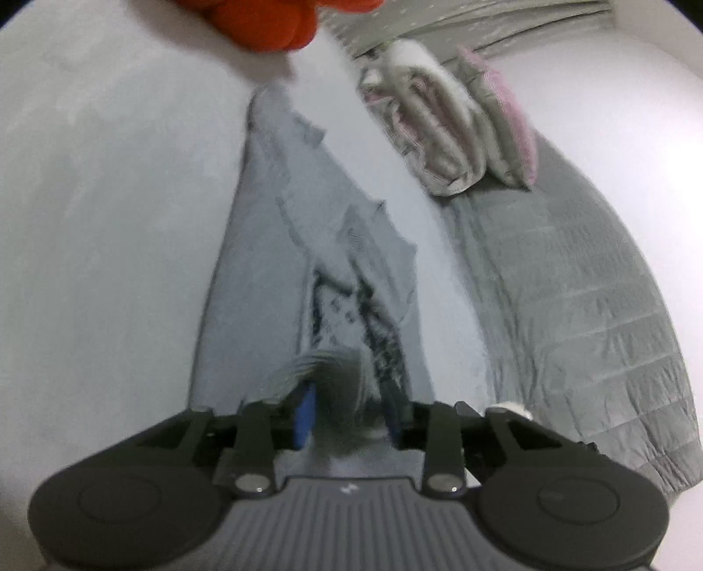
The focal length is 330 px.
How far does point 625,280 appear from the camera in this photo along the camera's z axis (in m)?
0.73

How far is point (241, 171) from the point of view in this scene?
0.21 meters

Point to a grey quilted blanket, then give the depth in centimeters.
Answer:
(592, 307), 73.9 centimeters

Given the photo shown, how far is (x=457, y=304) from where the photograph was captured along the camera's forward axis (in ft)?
2.29

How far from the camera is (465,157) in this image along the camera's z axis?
933 mm

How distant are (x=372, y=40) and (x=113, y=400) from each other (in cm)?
231.0

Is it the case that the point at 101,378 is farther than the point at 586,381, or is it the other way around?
the point at 586,381

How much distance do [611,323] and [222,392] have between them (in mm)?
959

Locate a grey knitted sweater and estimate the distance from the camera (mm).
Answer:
[263,286], 176 mm

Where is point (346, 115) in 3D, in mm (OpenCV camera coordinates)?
(-4, -359, 534)

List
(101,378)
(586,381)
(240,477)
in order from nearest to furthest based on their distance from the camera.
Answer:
(240,477), (101,378), (586,381)

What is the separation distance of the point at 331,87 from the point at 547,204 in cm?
84.3

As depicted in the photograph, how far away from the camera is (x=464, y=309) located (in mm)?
732

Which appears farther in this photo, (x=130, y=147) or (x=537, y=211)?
(x=537, y=211)

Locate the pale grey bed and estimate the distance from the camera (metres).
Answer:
(110, 219), 0.111 metres

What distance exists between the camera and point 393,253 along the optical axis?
409 mm

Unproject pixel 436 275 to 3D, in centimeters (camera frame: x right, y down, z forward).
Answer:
(17.2, -6.9, 63.0)

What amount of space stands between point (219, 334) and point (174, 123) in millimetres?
136

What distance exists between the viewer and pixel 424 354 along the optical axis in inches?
15.69

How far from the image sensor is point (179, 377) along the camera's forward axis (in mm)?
123
